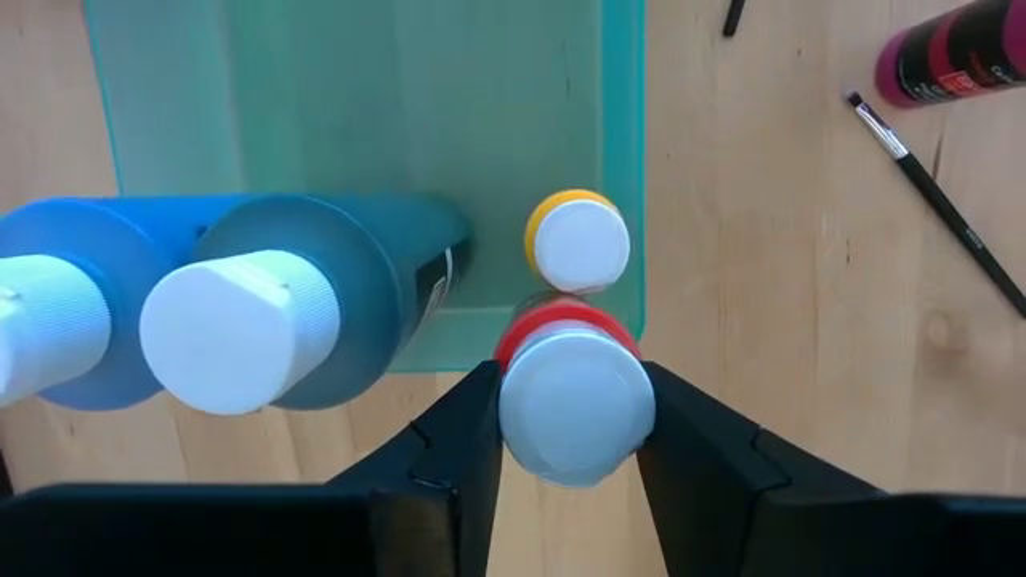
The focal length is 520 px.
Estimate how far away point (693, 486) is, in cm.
7.4
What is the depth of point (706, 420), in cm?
7.6
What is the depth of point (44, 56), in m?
0.234
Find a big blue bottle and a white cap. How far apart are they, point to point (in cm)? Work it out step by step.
Big blue bottle: pixel (279, 321), depth: about 8.6 cm
White cap: pixel (241, 322), depth: about 8.5 cm
Difference across the image: about 0.6 cm
Depth difference = 8.6 - 8.5 = 0.1 cm
Distance = sqrt(difference across the image^2 + depth difference^2) = sqrt(0.6^2 + 0.1^2) = 0.6 cm
